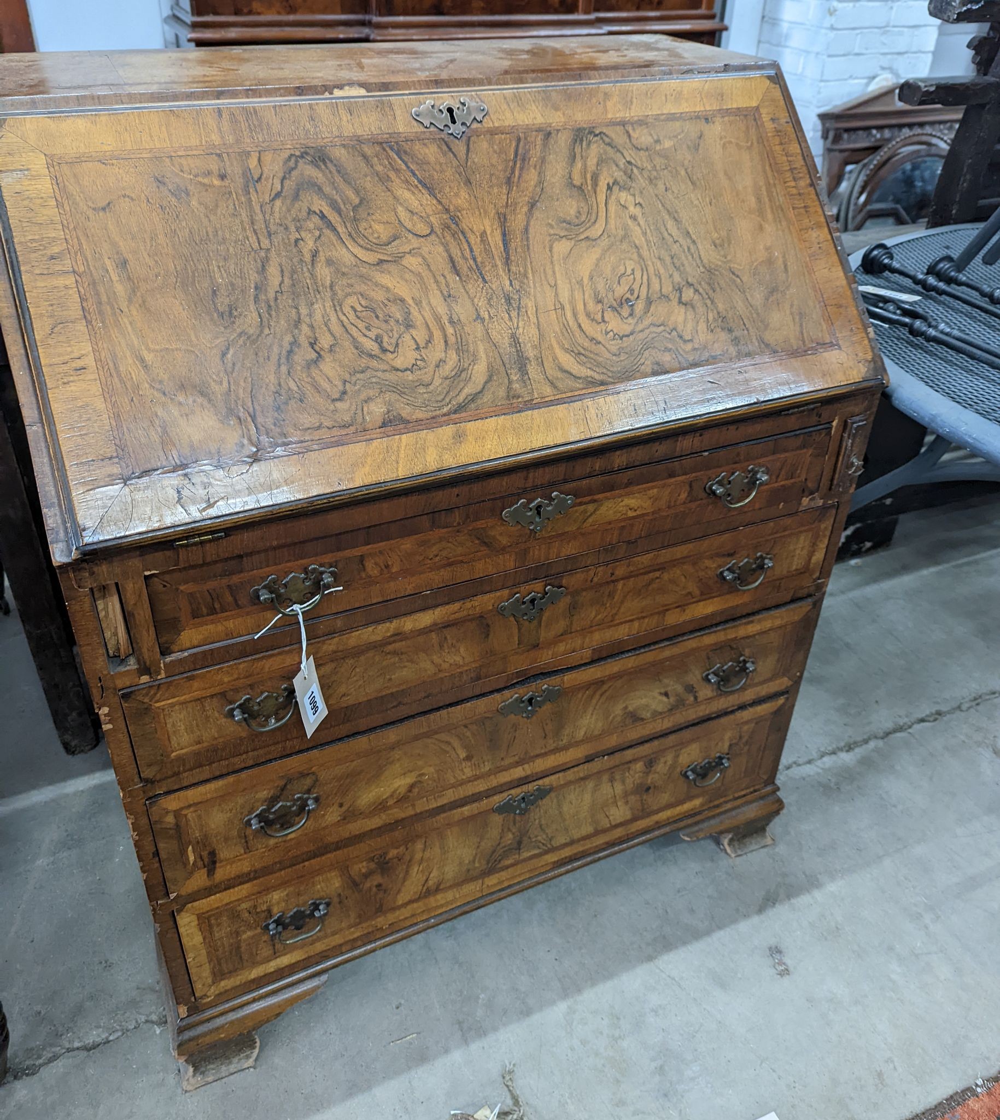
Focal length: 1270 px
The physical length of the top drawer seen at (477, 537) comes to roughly 0.66 meters.
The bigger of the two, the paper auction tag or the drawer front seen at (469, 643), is the drawer front.
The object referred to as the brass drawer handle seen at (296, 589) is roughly 0.08 meters long.
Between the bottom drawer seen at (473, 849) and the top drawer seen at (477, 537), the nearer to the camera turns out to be the top drawer.
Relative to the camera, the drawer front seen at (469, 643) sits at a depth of 1.29 meters.
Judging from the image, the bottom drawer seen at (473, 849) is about 0.74 meters long.
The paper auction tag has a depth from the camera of 1.20 meters.
